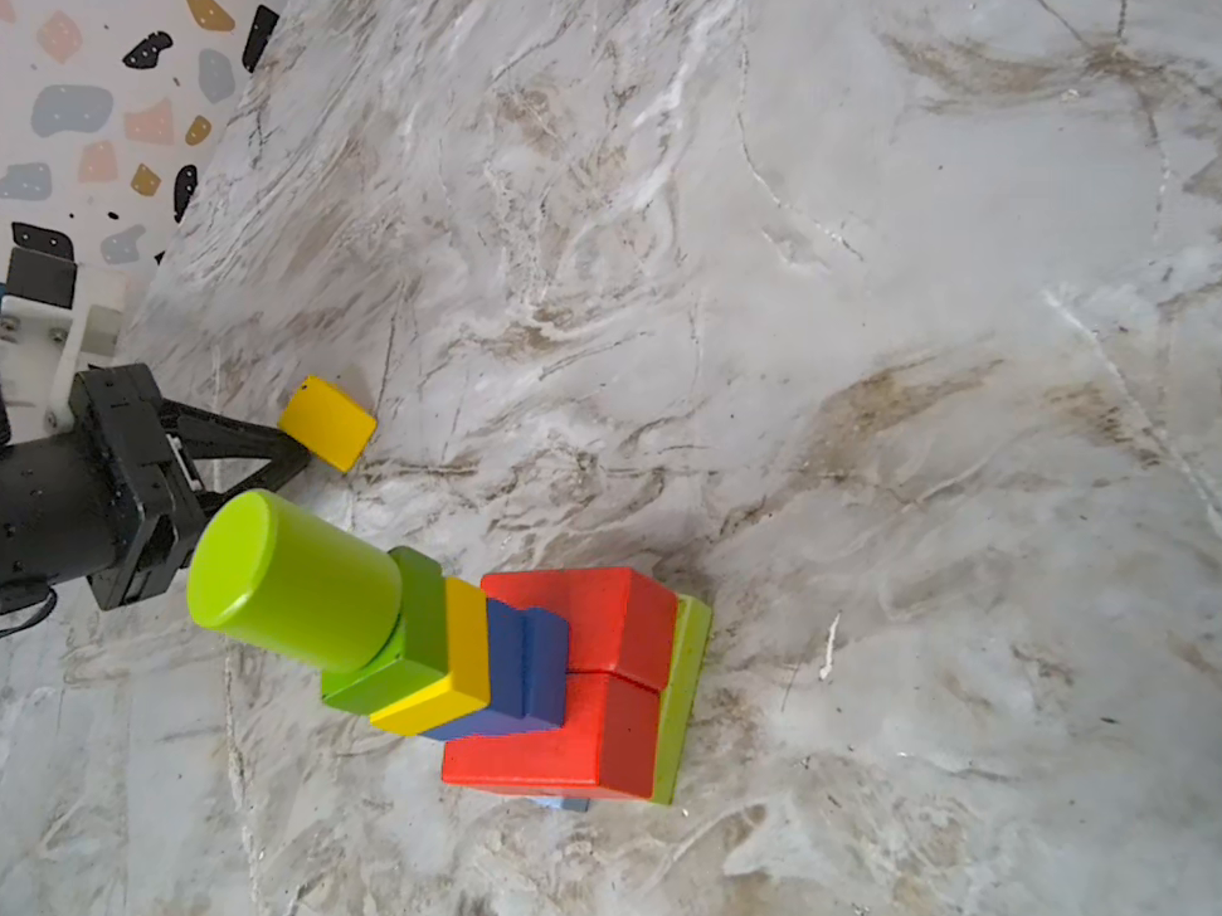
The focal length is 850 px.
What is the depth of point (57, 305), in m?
0.375
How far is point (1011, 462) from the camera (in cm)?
24.2
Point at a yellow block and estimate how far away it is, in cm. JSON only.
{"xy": [461, 692], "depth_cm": 20.9}
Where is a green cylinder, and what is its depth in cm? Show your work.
Pixel: (292, 581)
Edges: (198, 546), (397, 618)
Apparent size = √((397 - 198)² + (618 - 546)²) = 212 px
Real size ≈ 4.5 cm
Distance = focal length · real size / apparent size = 850 · 4.5 / 212 = 18.0 cm
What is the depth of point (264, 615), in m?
0.176
